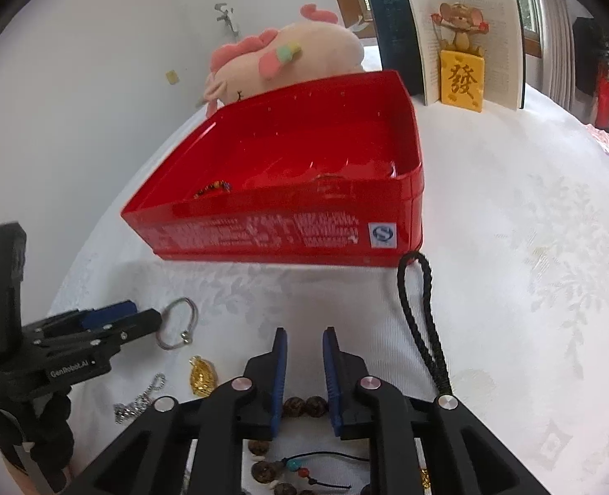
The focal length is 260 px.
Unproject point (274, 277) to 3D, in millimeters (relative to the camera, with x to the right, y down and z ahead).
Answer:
(-21, 21, 179)

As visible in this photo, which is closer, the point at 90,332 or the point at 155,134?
the point at 90,332

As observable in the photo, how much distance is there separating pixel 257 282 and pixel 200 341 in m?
0.06

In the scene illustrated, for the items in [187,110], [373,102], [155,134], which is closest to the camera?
[373,102]

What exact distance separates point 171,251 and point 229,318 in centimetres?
9.8

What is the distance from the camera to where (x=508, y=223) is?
0.477ft

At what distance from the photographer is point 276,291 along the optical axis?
0.562ft

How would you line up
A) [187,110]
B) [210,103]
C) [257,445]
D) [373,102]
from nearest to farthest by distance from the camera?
[257,445], [373,102], [210,103], [187,110]

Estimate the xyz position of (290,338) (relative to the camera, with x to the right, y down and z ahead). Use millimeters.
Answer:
(-8, 54, 146)

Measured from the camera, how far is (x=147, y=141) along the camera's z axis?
1096 millimetres

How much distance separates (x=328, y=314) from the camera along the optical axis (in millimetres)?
148

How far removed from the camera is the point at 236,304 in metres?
0.17

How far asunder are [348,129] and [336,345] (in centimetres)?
27.4

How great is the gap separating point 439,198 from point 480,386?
5.54 inches

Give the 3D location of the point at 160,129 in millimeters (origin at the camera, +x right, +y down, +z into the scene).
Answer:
(-800, -680, 1162)

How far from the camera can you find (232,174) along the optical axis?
304 millimetres

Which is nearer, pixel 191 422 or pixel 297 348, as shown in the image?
pixel 191 422

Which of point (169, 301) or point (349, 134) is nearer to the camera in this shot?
point (169, 301)

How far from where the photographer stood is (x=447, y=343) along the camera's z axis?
0.12 metres

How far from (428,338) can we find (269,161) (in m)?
0.26

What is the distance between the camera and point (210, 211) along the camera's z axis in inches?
6.10

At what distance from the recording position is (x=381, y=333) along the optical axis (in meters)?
0.13

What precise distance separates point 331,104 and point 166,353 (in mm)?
327
